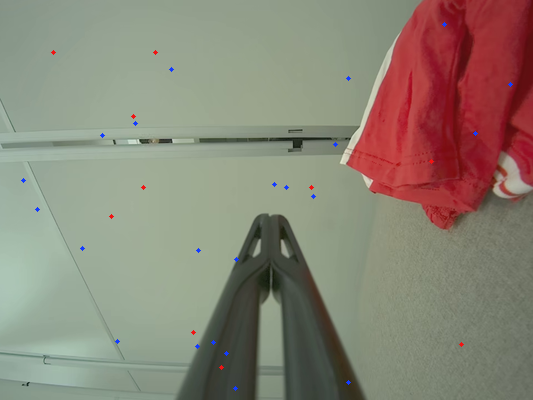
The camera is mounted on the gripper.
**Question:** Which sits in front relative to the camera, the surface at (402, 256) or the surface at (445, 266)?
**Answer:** The surface at (445, 266), by the look of it.

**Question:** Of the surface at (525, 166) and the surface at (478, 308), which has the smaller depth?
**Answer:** The surface at (525, 166) is in front.

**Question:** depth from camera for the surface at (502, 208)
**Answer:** The depth is 5.6 inches.

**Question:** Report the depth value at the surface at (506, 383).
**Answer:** About 5.6 inches from the camera.

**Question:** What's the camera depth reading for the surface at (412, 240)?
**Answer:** Somewhere near 9.0 inches.

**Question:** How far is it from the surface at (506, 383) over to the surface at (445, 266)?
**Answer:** Straight line: 2.8 inches.

